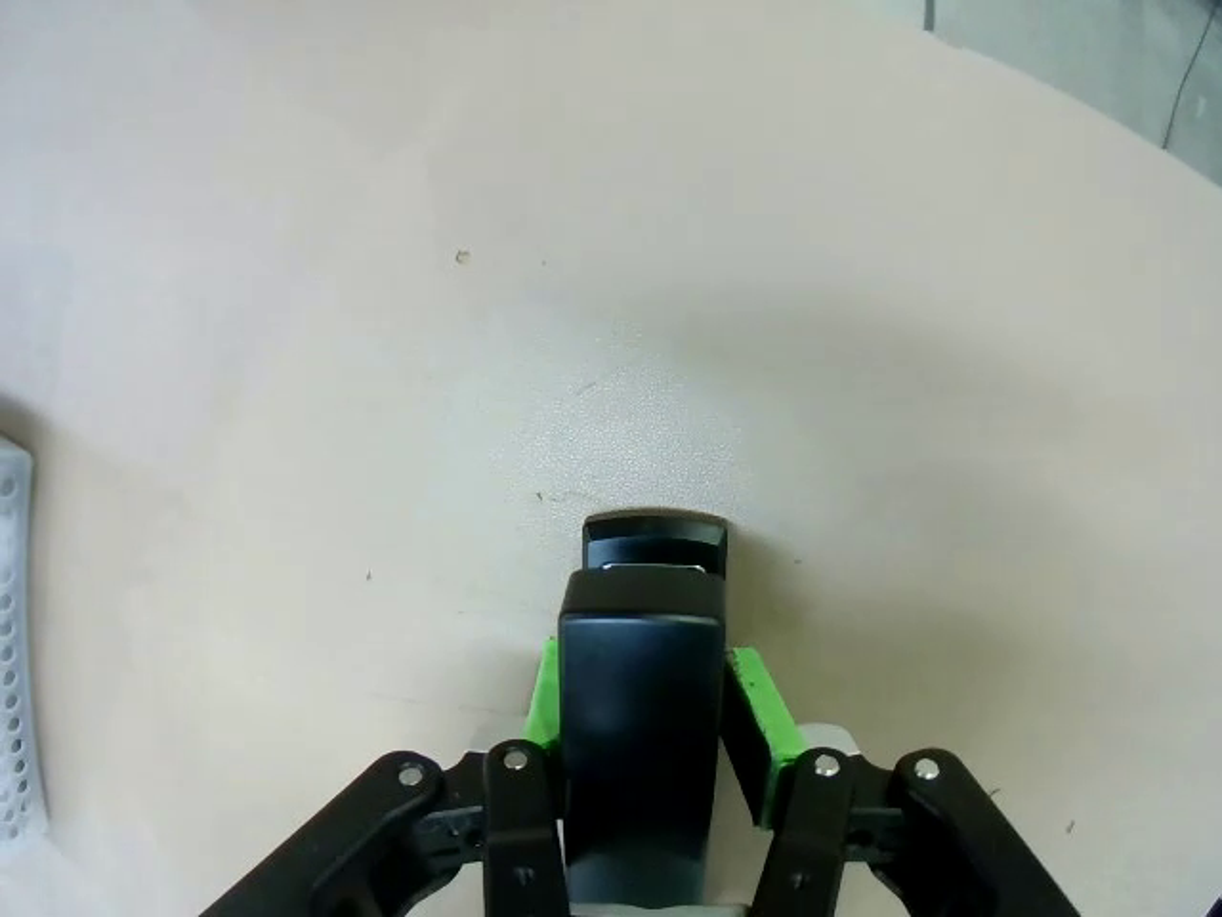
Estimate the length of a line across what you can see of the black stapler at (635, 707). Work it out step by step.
Real size ≈ 2.5 cm
Opposite edges: (560, 707), (720, 707)
Size in the image = 720 − 560 = 160 px
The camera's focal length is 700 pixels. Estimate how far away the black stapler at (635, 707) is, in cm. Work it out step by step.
Depth = focal length × real size ÷ size in the image = 700 × 2.5 ÷ 160 = 10.9 cm
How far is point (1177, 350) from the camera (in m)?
0.122
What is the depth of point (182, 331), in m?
0.202
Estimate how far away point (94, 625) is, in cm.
23.1
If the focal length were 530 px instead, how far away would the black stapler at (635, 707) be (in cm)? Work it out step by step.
Depth = focal length × real size ÷ size in the image = 530 × 2.5 ÷ 160 = 8.3 cm
